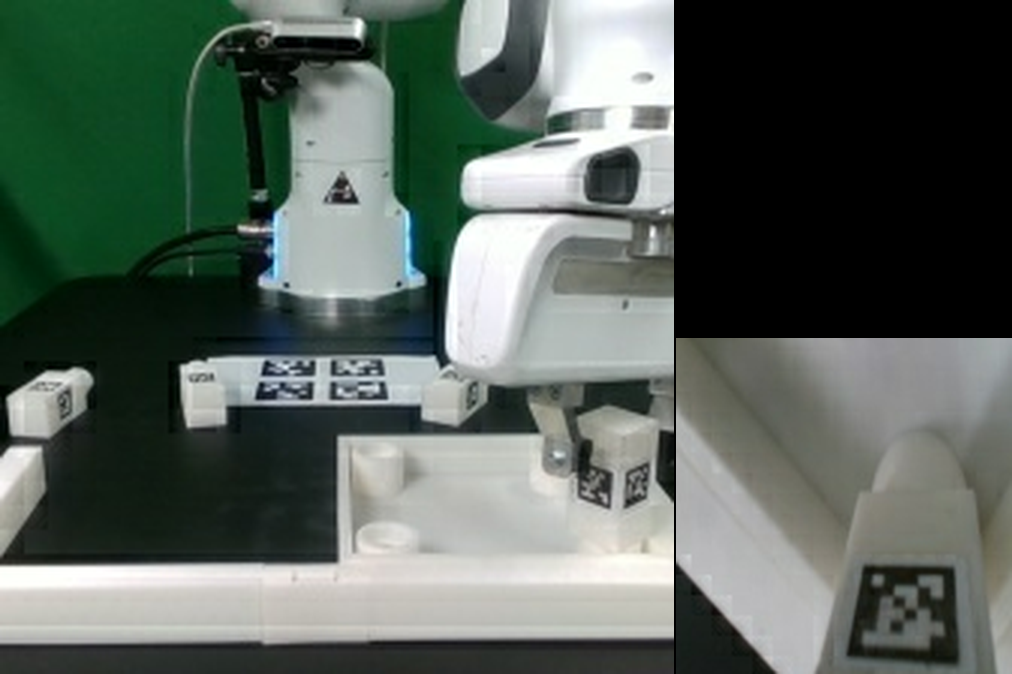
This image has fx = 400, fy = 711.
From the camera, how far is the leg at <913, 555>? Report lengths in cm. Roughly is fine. 9 cm
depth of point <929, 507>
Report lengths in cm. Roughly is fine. 10 cm
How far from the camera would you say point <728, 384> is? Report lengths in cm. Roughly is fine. 14 cm
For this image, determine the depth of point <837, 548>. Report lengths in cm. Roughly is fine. 13 cm
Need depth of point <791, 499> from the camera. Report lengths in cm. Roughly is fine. 13 cm
